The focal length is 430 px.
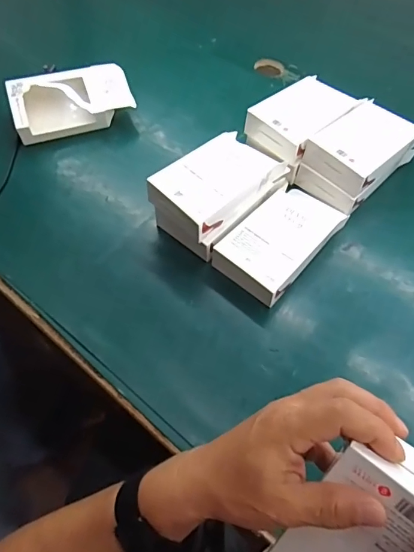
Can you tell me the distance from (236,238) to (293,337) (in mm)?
139

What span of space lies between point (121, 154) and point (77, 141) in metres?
0.08

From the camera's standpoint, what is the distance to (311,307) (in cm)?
53.3

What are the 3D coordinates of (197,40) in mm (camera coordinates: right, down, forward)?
(-26, -649, 1167)

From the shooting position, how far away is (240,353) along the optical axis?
0.50 metres

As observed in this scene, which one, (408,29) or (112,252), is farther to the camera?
(408,29)

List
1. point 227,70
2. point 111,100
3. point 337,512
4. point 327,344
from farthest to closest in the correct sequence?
point 227,70, point 111,100, point 327,344, point 337,512

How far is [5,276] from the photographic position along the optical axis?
0.55 m

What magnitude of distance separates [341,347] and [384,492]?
253 mm

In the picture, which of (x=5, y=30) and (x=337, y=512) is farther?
(x=5, y=30)

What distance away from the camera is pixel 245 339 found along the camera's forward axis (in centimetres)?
51.2

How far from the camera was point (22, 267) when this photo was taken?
55.9 cm

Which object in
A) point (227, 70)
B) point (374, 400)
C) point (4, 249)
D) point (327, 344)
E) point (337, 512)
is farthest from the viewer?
point (227, 70)

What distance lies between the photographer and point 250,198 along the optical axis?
0.55m

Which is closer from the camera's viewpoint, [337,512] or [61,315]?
[337,512]

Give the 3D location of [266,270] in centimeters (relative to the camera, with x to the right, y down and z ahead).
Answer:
(7.1, -0.7, 51.2)

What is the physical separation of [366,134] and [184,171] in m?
0.26

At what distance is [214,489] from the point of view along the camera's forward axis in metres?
0.28

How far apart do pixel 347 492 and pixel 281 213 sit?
14.44 inches

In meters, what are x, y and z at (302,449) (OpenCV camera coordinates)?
(0.060, 0.108, 0.273)

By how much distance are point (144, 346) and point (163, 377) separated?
0.154 feet

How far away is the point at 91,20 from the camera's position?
3.673 feet

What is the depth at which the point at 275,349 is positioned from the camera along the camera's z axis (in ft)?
1.66
